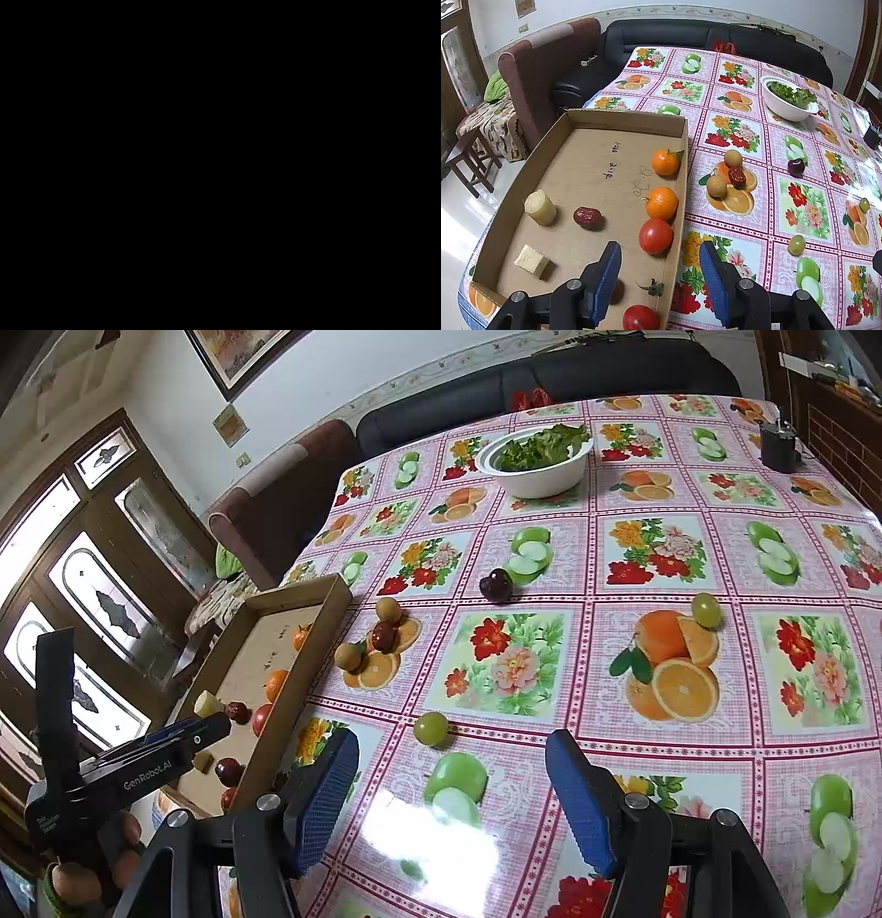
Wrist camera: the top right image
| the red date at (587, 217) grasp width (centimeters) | 2.2 |
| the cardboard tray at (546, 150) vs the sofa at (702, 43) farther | sofa |
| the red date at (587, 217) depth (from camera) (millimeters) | 200 |
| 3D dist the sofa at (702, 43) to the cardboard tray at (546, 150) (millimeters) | 1390 |
